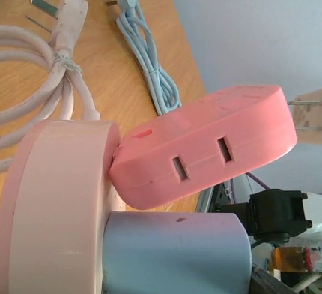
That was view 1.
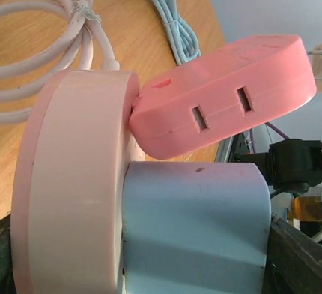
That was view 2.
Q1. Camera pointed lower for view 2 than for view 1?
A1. yes

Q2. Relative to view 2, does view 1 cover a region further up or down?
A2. up

